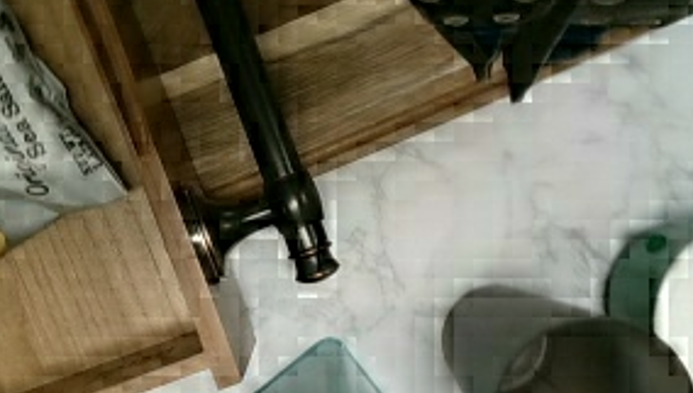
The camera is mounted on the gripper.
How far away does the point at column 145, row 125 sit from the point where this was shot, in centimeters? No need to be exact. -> It's roughly 35 cm from the lens.
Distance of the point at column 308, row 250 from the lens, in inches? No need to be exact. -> The point at column 308, row 250 sits about 15 in away.
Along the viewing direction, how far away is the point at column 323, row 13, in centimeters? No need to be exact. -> The depth is 45 cm.
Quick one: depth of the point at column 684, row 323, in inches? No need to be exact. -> Maybe 16 in.
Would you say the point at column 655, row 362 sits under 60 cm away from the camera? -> yes
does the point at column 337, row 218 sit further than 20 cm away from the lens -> yes
